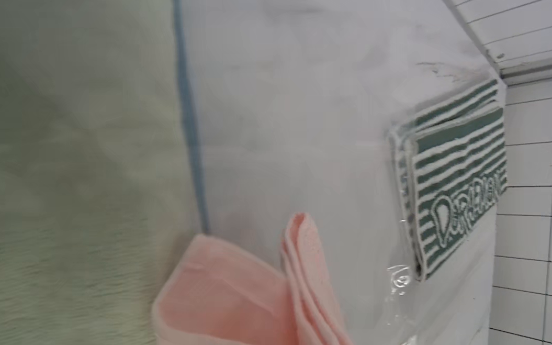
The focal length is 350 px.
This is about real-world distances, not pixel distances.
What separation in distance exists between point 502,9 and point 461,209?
10.84 inches

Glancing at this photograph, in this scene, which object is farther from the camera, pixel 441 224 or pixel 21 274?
pixel 441 224

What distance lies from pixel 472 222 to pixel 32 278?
56.6 centimetres

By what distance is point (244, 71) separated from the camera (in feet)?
0.818

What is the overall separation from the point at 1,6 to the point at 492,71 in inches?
26.28

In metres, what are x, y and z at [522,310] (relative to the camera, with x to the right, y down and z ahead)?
(0.467, 0.242, 0.571)

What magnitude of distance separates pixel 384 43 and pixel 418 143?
115mm

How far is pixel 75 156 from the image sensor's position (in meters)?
0.166

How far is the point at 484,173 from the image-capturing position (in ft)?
1.876

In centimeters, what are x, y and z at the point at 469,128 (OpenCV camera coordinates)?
(31.0, -6.6, 53.0)

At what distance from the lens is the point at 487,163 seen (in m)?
0.585

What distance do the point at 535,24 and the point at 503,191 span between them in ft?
0.922

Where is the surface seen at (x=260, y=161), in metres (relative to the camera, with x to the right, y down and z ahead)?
(-0.008, -0.005, 0.251)

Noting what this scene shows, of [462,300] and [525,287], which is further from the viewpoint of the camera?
[525,287]

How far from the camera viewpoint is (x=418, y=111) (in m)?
0.418

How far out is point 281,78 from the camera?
0.273 meters

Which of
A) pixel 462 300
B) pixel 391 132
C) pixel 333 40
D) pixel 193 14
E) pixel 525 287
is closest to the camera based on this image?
pixel 193 14

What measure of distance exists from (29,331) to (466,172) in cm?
54.2

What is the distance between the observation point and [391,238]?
36.7 centimetres

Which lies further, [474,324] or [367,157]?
[474,324]

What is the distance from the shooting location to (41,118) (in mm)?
161

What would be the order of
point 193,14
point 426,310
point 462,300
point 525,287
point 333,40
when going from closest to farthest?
1. point 193,14
2. point 333,40
3. point 426,310
4. point 462,300
5. point 525,287

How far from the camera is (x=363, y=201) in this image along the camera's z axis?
336mm
